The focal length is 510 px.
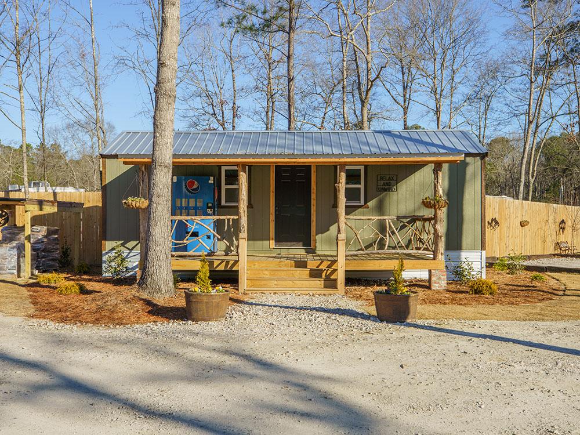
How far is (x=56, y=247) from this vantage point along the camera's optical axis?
1219 centimetres

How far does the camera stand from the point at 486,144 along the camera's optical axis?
1177 inches

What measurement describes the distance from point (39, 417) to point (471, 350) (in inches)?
158

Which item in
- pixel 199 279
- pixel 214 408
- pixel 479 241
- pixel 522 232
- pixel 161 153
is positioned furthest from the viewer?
pixel 522 232

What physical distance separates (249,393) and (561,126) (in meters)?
24.5

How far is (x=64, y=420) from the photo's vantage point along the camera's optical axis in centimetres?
344

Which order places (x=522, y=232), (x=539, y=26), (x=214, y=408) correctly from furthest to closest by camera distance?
(x=539, y=26) → (x=522, y=232) → (x=214, y=408)

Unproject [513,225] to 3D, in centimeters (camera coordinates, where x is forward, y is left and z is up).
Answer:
(1579, -697, -24)

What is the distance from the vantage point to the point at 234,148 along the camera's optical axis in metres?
10.2

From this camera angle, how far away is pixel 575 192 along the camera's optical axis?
2586 cm

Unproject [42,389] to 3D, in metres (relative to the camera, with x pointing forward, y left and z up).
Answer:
(4.06, 1.99, -1.38)

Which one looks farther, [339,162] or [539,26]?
[539,26]

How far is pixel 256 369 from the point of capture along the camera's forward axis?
4.66 m

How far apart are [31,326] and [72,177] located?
31.1 m

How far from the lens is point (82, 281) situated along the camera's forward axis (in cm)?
1028

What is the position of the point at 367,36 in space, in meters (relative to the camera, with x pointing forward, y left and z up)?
(18.72, -2.86, 6.70)

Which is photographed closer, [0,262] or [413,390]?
[413,390]

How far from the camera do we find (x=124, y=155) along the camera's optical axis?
393 inches

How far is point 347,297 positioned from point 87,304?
418cm

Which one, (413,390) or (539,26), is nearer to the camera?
(413,390)

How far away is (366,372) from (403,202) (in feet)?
21.4

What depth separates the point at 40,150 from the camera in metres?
35.1

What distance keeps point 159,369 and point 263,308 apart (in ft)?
10.1
